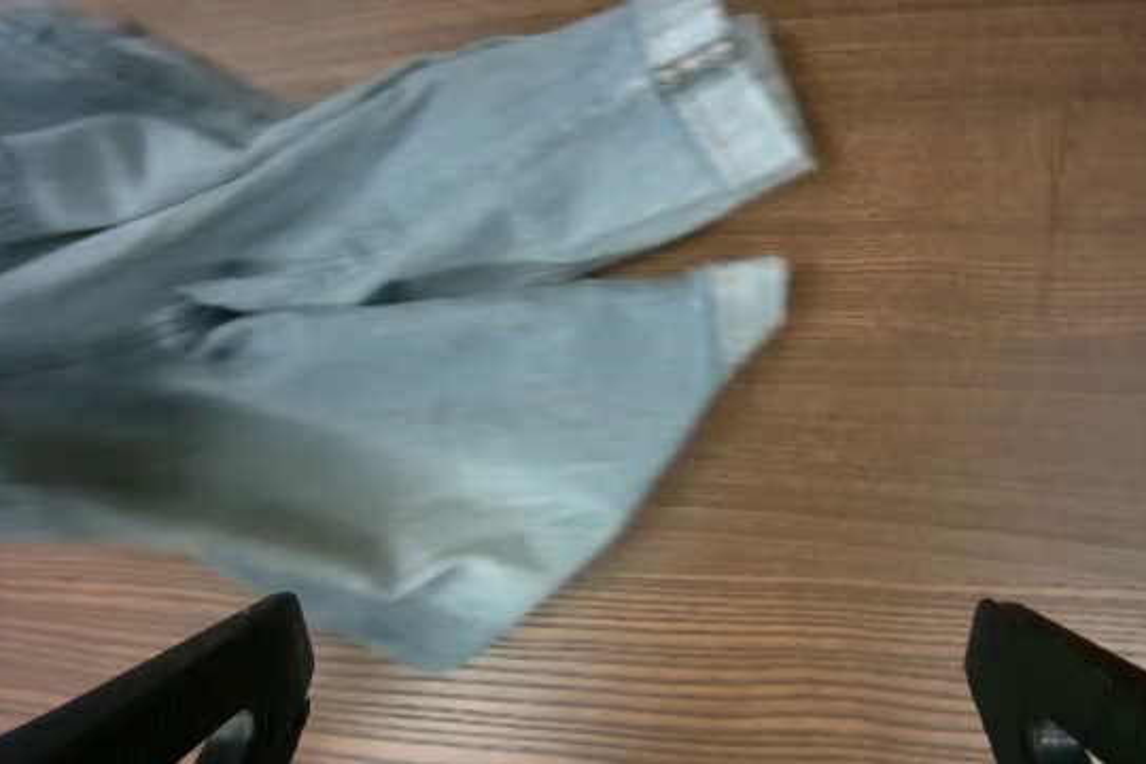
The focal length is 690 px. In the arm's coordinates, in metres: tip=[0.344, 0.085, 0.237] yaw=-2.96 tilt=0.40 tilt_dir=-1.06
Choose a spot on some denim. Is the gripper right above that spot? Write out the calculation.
Denim: at (327, 393)
Where the gripper would land: (723, 424)
Offset right in the picture ≈ -0.210 m
Offset up in the picture ≈ 0.011 m
Picture right, in the arm's axes = (cos(yaw), sin(yaw)) = (cos(-2.96), sin(-2.96)) = (-0.984, -0.181)
Picture up, in the arm's axes = (-sin(yaw), cos(yaw)) = (0.181, -0.984)
Move = offset right * picture right + offset up * picture up = -0.210 * (-0.984, -0.181) + 0.011 * (0.181, -0.984) = (0.209, 0.027) m
Goal = tip + move = (0.344, 0.085) + (0.209, 0.027) = (0.553, 0.112) m
Length of the move = sqrt(0.209^2 + 0.027^2) = 0.211 m
Lined up (within 0.02 m)? 0.211 >= 0.02, so no
